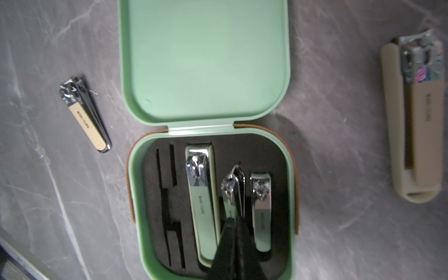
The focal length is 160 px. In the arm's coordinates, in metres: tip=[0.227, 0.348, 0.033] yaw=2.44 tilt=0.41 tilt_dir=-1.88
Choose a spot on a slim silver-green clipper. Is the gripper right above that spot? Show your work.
Slim silver-green clipper: pixel (230, 190)
Where the gripper would land: (229, 218)
Offset right in the picture ≈ 0.001 m
Offset up in the picture ≈ 0.019 m
Picture right, in the arm's axes = (cos(yaw), sin(yaw)) = (cos(2.44), sin(2.44)) = (-0.764, 0.645)
Picture up, in the arm's axes = (-sin(yaw), cos(yaw)) = (-0.645, -0.764)
Move = offset right * picture right + offset up * picture up = 0.001 * (-0.764, 0.645) + 0.019 * (-0.645, -0.764) = (-0.013, -0.014) m
Goal = tip + move = (0.227, 0.348) + (-0.013, -0.014) = (0.214, 0.334) m
Distance to move = sqrt((-0.013)^2 + (-0.014)^2) = 0.019 m
Lined up (within 0.02 m)? 0.019 < 0.02, so yes
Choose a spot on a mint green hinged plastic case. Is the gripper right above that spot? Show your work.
Mint green hinged plastic case: pixel (136, 194)
Where the gripper would land: (229, 218)
Offset right in the picture ≈ -0.071 m
Offset up in the picture ≈ 0.010 m
Picture right, in the arm's axes = (cos(yaw), sin(yaw)) = (cos(2.44), sin(2.44)) = (-0.764, 0.645)
Picture up, in the arm's axes = (-sin(yaw), cos(yaw)) = (-0.645, -0.764)
Move = offset right * picture right + offset up * picture up = -0.071 * (-0.764, 0.645) + 0.010 * (-0.645, -0.764) = (0.048, -0.053) m
Goal = tip + move = (0.227, 0.348) + (0.048, -0.053) = (0.275, 0.295) m
Distance to move = sqrt(0.048^2 + (-0.053)^2) = 0.072 m
Lined up (within 0.02 m)? 0.072 >= 0.02, so no
